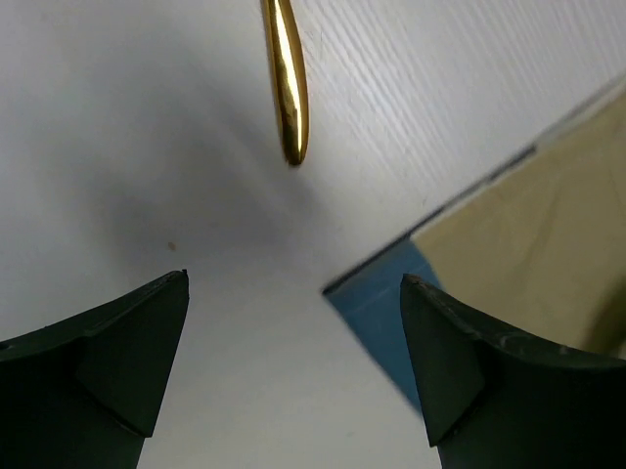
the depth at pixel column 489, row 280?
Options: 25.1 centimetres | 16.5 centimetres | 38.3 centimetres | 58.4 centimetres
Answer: 25.1 centimetres
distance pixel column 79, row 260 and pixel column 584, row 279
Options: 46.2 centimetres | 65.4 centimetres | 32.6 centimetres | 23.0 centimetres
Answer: 32.6 centimetres
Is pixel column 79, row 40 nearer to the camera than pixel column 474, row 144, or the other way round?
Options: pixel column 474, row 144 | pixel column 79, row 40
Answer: pixel column 79, row 40
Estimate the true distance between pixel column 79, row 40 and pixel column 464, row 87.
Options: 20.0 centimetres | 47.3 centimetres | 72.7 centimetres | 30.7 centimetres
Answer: 20.0 centimetres
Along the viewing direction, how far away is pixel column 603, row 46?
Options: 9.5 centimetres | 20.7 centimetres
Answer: 20.7 centimetres
